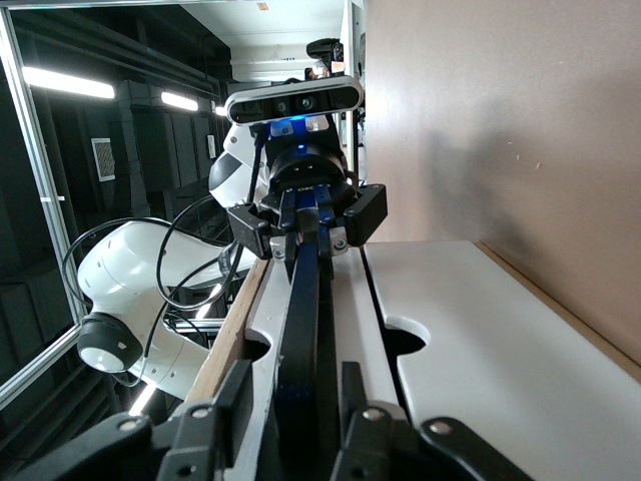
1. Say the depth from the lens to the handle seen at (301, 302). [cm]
about 17.4 centimetres
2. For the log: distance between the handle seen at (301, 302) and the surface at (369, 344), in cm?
about 4.6 centimetres
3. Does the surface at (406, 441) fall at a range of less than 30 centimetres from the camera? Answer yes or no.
yes
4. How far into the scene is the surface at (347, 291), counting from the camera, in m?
about 0.252 metres
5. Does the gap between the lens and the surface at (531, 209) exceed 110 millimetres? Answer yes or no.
yes
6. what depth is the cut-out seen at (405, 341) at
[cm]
about 21.5 centimetres
